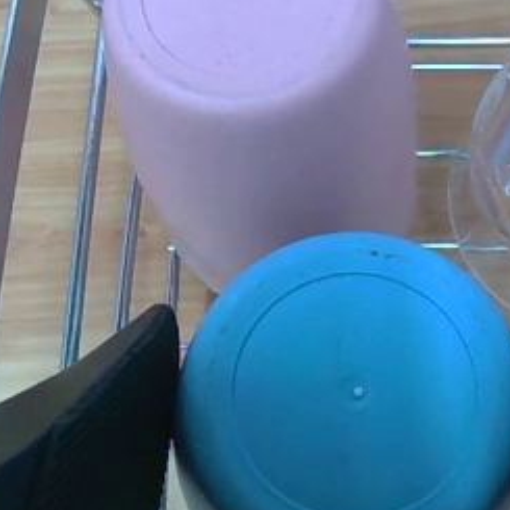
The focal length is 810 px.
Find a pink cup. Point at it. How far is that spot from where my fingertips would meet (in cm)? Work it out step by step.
Where the fingertips would meet: pixel (355, 337), depth ≈ 14.9 cm
Pink cup: pixel (261, 90), depth ≈ 14.1 cm
Forward = object depth − fingertip depth = 14.1 − 14.9 = -0.8 cm
Right of the fingertips ≈ -1.6 cm
Down from the fingertips ≈ -4.4 cm
Distance = √(forward² + right² + down²) = √((-0.8)² + (-1.6)² + (-4.4)²) = 4.7 cm
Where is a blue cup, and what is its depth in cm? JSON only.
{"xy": [354, 409], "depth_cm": 11.8}
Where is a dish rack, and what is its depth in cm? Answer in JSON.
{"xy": [461, 55], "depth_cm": 29.5}
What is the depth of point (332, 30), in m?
0.144
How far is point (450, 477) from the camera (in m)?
0.116
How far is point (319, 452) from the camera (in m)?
0.116
